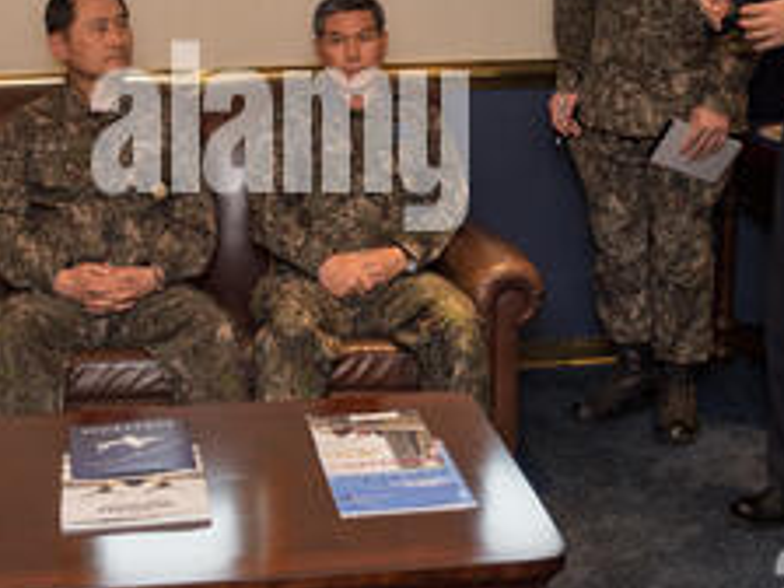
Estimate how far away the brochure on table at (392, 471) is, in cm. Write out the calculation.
Edge pixels: (307, 417), (476, 506)
Real size ≈ 31.1 cm
Apparent size = √((476 - 307)² + (506 - 417)²) = 191 px
Focal length ≈ 1320 px
Distance from the camera = focal length · real size / apparent size = 1320 · 31.1 / 191 = 214.9 cm
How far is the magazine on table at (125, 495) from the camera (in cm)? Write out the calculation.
Edge pixels: (59, 496), (208, 485)
Real size ≈ 23.1 cm
Apparent size = √((208 - 59)² + (496 - 485)²) = 149 px
Distance from the camera = focal length · real size / apparent size = 1320 · 23.1 / 149 = 204.6 cm
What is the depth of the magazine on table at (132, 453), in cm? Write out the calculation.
Edge pixels: (66, 454), (194, 445)
Real size ≈ 21.7 cm
Apparent size = √((194 - 66)² + (454 - 445)²) = 128 px
Distance from the camera = focal length · real size / apparent size = 1320 · 21.7 / 128 = 223.8 cm
